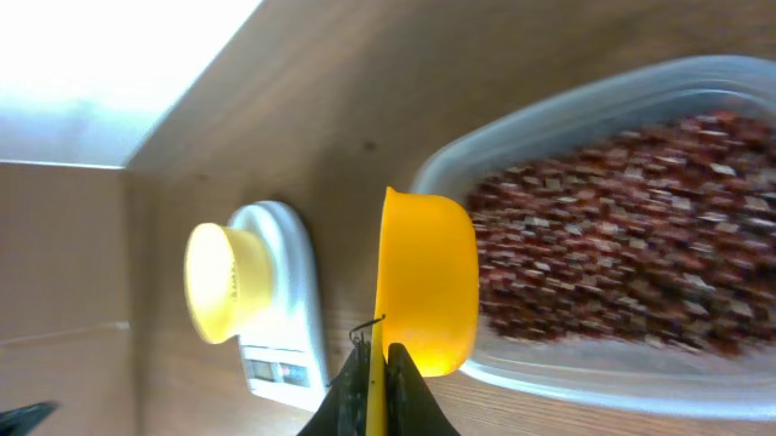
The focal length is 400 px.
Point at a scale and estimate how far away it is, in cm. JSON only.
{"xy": [264, 241], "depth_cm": 39.9}
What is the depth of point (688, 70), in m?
0.126
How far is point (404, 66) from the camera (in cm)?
31.7
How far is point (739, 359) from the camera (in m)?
0.137
